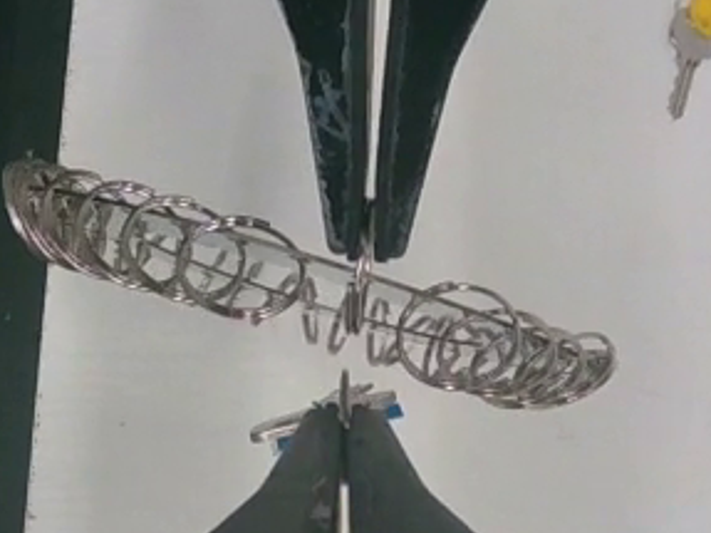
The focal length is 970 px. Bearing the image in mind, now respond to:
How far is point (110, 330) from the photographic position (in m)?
0.396

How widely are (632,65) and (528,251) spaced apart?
0.104m

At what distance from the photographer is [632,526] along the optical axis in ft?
1.410

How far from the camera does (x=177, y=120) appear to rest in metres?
0.412

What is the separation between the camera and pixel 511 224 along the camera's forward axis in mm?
436

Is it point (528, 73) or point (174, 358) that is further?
point (528, 73)

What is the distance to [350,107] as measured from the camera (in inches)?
5.29

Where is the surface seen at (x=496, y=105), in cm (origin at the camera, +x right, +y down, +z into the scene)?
(6.4, -7.2, 44.2)

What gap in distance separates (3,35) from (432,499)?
0.357m

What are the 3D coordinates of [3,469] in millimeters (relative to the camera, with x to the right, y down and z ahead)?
(-141, 82, 382)

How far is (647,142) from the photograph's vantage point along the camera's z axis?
0.455 m

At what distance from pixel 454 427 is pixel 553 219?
0.344 ft

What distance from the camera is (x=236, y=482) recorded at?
15.67 inches

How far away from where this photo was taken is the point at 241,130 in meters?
0.417

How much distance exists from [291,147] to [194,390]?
0.112m

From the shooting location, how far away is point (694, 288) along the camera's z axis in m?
0.450

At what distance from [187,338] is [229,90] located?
4.23 inches

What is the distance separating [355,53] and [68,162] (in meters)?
0.298

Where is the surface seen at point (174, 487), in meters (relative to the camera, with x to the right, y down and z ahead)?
(-0.074, 0.091, 0.393)
